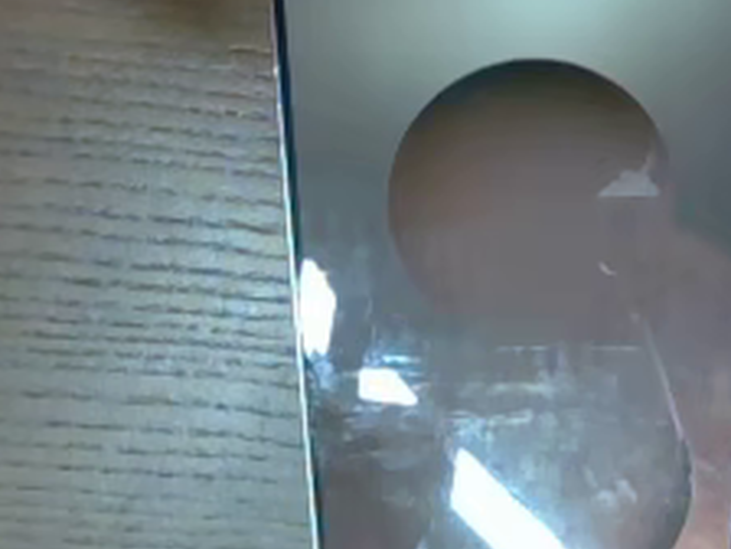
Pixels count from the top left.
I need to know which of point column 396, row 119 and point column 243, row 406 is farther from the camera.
point column 243, row 406
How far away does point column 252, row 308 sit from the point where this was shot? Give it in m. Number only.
0.184
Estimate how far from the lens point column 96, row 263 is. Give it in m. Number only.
0.182
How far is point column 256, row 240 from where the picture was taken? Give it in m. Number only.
0.180
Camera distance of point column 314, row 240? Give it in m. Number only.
0.170
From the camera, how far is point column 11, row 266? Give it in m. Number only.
0.182
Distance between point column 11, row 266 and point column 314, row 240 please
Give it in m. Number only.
0.052
